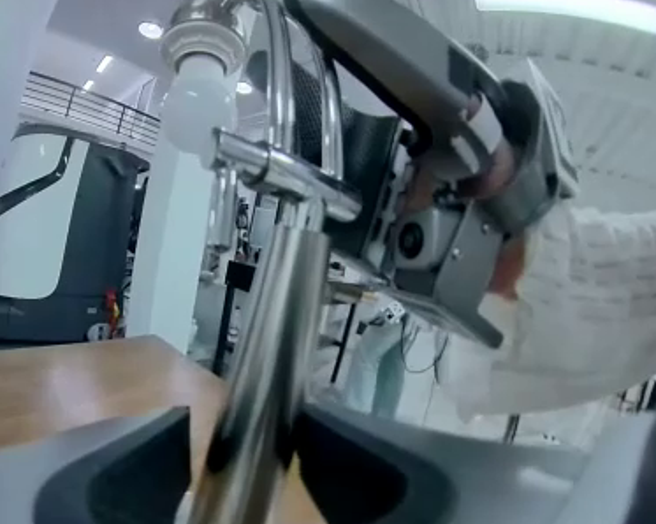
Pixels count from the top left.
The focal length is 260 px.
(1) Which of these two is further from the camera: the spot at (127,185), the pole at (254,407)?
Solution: The spot at (127,185).
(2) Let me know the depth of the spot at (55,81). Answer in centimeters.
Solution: Roughly 264.4 cm.
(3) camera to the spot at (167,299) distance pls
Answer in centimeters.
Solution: Roughly 86.9 cm.
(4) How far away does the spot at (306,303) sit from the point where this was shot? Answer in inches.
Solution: Roughly 3.1 in.
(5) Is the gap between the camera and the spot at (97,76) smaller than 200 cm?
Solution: No.
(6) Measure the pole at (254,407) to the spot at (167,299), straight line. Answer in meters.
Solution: Roughly 0.991 m.
